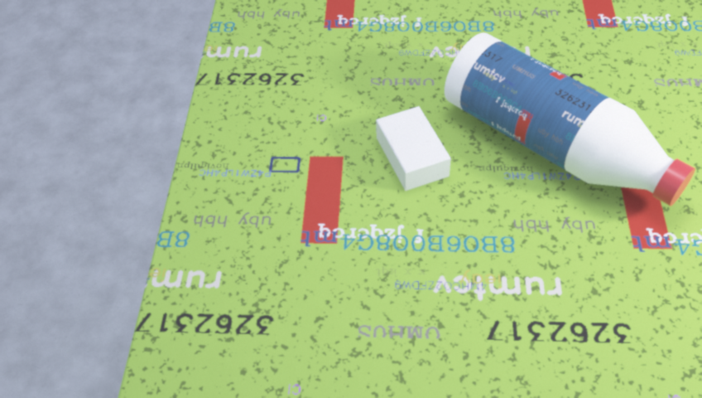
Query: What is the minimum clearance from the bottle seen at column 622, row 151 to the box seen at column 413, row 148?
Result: Approximately 2.3 cm.
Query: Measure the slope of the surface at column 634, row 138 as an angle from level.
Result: Approximately 26 degrees.
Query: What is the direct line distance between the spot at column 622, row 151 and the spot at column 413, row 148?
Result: Approximately 14.4 cm.
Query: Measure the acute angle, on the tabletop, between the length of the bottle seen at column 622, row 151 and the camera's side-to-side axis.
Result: Approximately 43 degrees.
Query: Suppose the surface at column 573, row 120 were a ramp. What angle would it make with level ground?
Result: Approximately 35 degrees.
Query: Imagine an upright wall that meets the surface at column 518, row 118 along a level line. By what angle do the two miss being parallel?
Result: Approximately 20 degrees.
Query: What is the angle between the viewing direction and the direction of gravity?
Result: Approximately 38 degrees.
